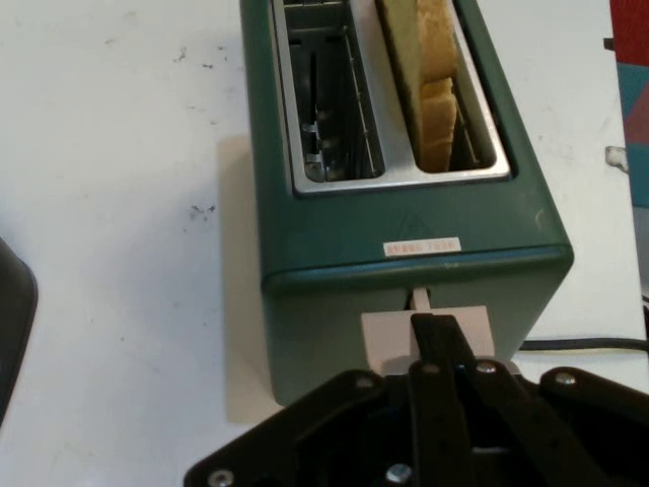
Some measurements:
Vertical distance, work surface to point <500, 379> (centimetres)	23.8
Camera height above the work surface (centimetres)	36.7
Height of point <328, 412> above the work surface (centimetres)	24.3
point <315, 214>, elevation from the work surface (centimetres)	16.1
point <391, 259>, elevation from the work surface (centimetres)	16.0
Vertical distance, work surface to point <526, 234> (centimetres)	16.1
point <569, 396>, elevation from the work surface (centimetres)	23.9
